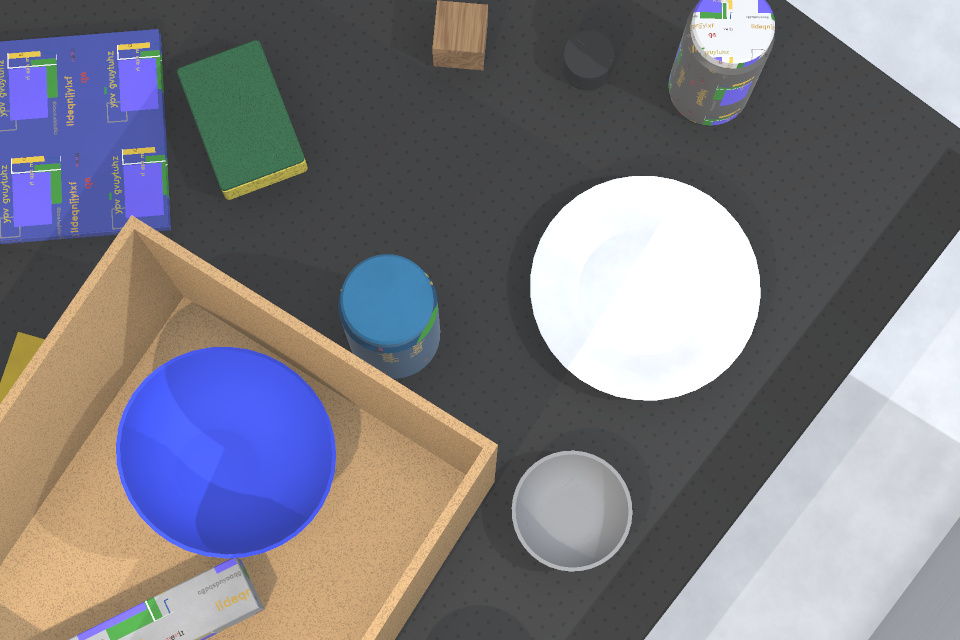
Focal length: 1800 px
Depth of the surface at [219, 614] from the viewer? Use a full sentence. Looking through the camera, the surface at [219, 614] is about 1.37 metres away.
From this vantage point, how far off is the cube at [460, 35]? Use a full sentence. From the lens, the cube at [460, 35] is about 1.46 metres away.
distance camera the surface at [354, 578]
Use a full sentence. The camera is separated from the surface at [354, 578] by 1.41 metres.
